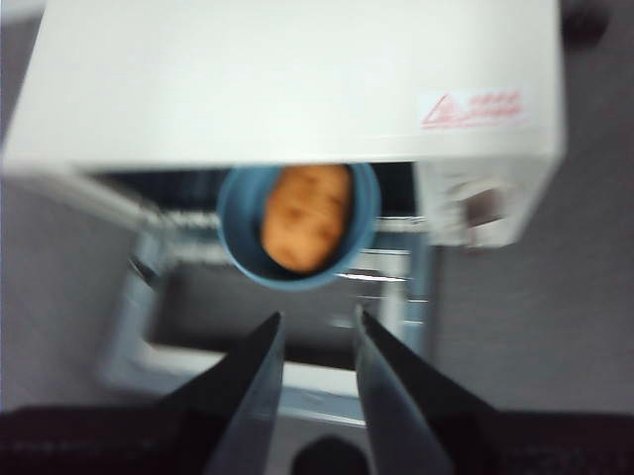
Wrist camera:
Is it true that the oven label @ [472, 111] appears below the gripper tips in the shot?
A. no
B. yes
A. no
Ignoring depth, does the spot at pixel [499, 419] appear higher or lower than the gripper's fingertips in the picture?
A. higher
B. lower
B. lower
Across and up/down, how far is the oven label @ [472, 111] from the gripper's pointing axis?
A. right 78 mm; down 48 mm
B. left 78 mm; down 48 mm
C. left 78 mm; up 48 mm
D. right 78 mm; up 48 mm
D. right 78 mm; up 48 mm
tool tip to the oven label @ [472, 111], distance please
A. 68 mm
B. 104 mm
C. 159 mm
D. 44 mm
C. 159 mm
